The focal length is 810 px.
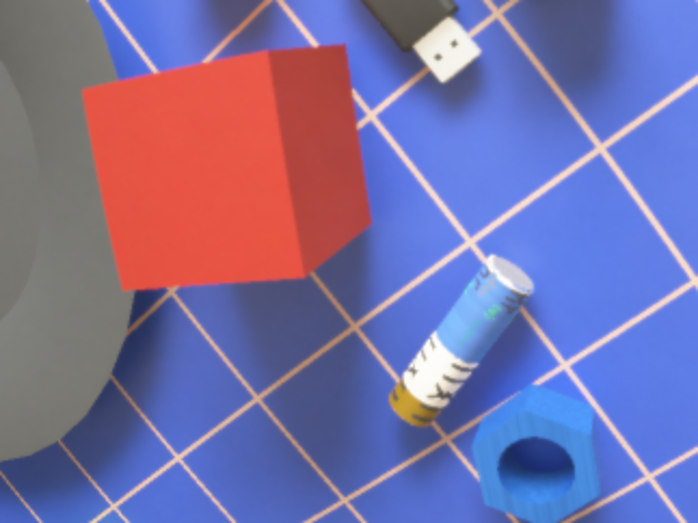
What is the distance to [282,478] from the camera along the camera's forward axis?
0.830ft

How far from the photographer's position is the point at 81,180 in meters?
0.232

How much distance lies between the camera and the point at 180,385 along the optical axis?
25.5 cm

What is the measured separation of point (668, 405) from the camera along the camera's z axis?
0.671ft

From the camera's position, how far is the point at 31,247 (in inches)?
10.04

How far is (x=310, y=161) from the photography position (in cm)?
18.1

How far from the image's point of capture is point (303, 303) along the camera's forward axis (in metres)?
0.232

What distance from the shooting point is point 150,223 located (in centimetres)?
18.3
